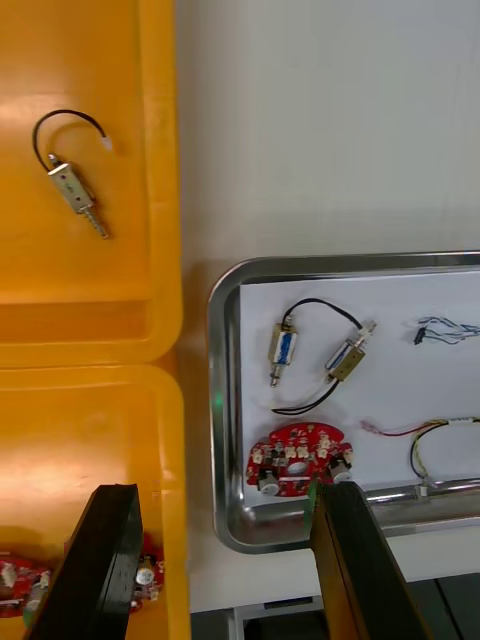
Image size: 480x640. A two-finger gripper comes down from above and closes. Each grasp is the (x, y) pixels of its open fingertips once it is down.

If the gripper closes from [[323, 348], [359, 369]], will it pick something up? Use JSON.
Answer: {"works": true}

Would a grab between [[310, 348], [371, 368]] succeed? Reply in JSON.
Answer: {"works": true}

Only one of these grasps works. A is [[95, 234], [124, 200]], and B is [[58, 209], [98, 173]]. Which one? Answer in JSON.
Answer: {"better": "B", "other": "blocked"}

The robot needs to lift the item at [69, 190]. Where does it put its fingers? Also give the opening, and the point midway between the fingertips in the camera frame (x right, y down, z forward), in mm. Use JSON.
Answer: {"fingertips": [[56, 208], [101, 178]], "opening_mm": 36, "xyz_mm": [-100, -77, 257]}

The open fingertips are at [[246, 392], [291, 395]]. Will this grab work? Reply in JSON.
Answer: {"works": false, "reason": "misses"}

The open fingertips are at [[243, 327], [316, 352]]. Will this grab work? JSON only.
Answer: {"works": true}

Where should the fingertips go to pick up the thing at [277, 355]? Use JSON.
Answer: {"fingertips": [[256, 342], [302, 347]]}

